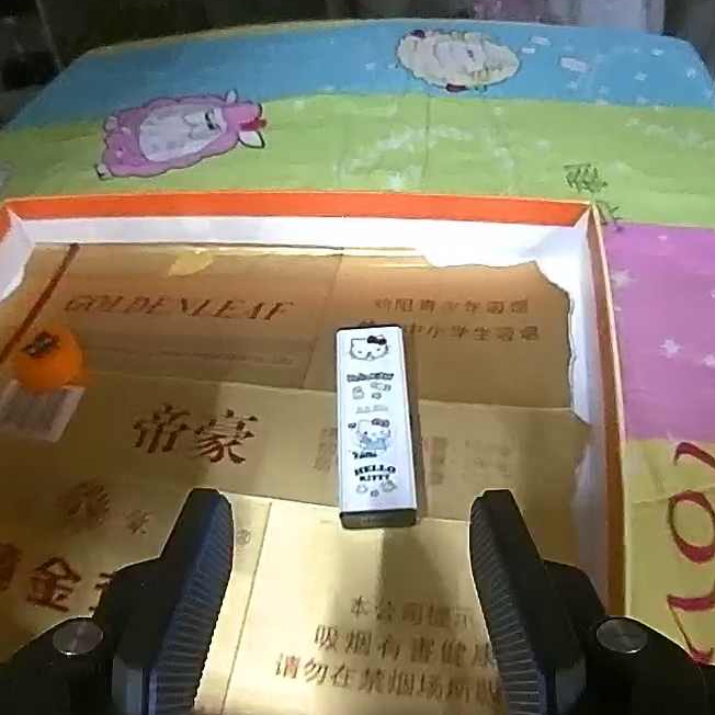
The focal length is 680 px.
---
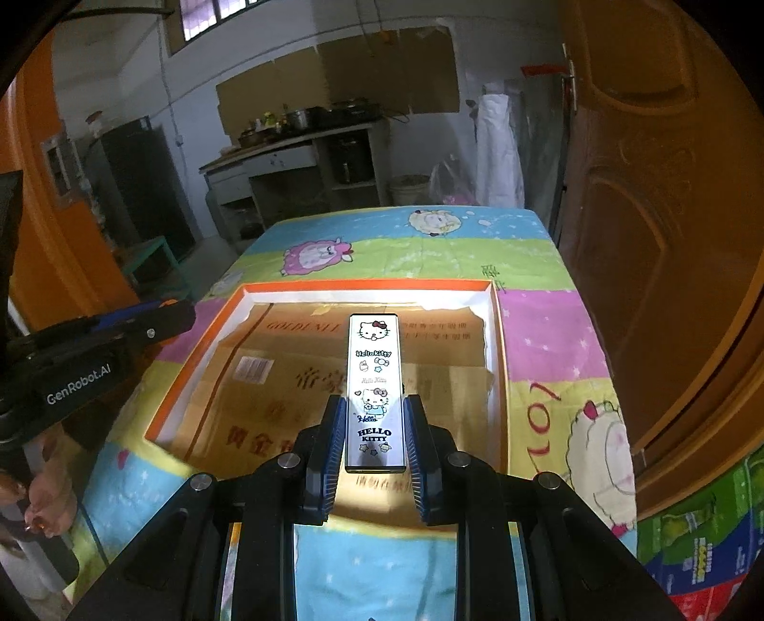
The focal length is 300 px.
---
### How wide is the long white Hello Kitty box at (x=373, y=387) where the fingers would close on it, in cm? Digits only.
2.5

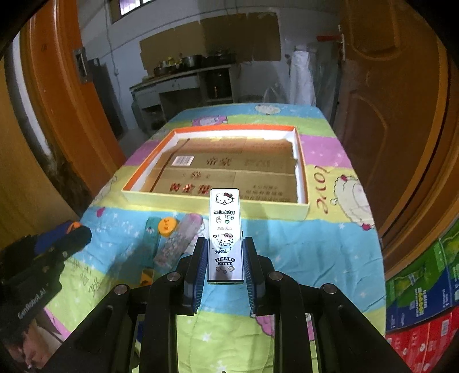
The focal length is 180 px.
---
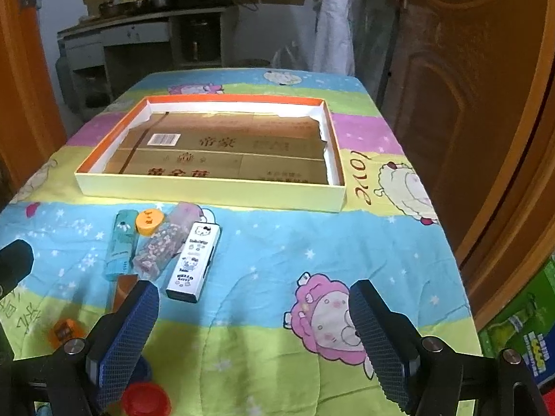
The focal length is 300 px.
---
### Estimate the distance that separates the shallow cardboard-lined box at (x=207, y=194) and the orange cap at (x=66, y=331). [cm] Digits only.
18.5

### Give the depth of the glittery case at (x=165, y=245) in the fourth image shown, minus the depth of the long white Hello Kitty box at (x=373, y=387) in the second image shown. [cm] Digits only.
11.5

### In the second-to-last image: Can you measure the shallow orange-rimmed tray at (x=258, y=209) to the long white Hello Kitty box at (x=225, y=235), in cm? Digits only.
10.4

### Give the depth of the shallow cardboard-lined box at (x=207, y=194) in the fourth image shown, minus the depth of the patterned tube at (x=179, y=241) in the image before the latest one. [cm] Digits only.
8.6

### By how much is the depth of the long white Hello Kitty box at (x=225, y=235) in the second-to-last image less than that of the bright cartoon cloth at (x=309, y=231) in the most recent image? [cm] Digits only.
15.0

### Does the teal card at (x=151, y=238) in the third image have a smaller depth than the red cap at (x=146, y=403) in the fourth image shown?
No.

